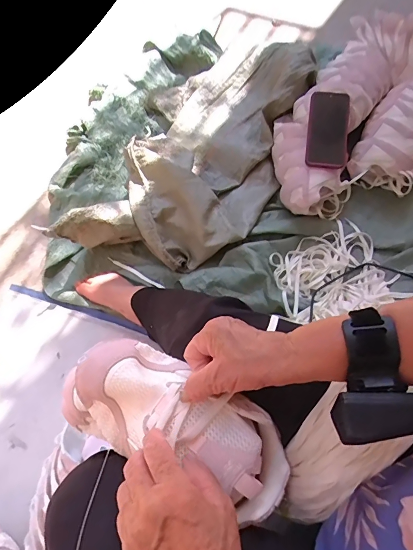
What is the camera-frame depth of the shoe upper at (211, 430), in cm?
34.8
